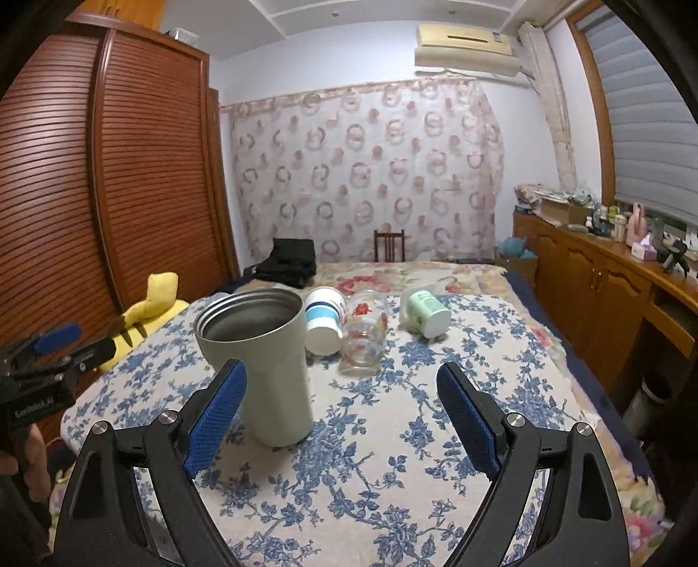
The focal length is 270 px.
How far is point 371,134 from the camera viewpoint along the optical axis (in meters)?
1.833

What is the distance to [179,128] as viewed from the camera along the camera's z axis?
93.0cm

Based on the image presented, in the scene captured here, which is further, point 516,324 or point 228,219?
point 228,219

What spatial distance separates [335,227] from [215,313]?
2024mm

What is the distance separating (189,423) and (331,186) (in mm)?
2155

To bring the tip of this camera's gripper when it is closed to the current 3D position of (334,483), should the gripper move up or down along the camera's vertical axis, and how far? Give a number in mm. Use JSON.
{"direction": "down", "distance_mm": 124}

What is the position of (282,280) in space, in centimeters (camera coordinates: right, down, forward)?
(-29.7, -4.4, 132.2)

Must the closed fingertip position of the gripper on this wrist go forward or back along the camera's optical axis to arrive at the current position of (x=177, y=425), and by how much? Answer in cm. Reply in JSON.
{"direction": "back", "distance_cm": 6.6}

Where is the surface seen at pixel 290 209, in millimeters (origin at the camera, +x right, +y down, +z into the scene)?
(-431, -669, 2163)

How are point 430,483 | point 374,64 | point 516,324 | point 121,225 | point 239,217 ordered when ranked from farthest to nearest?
point 239,217 > point 374,64 > point 121,225 > point 516,324 > point 430,483

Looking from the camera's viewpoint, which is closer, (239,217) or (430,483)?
(430,483)

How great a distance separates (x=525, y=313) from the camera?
871 millimetres

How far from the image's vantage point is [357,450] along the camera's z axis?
8.33 inches

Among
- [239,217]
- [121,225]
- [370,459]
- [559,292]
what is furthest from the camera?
[239,217]

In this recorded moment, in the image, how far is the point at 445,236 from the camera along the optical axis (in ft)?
6.620

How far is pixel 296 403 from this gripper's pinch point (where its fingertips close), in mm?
102

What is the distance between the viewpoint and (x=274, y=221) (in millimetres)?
2226

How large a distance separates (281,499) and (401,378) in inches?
7.48

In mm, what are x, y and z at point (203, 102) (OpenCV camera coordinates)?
(-740, -996, 1030)

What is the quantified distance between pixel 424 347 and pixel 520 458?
30.7cm

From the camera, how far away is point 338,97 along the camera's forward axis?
174.6cm

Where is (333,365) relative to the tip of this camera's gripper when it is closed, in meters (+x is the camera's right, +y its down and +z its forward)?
(-0.013, 0.060, 0.203)

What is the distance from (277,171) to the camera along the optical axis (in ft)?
6.731

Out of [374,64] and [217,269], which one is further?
[374,64]

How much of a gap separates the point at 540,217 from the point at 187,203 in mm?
2127

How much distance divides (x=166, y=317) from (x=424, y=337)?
28.50 inches

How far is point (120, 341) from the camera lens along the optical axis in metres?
0.551
